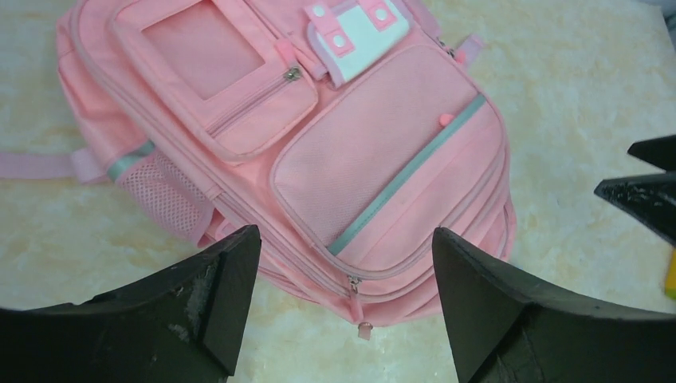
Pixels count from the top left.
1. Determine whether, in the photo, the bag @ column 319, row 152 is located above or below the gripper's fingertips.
Above.
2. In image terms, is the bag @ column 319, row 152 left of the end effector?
Yes.
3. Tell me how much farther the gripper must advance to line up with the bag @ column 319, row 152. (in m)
Approximately 0.133 metres.
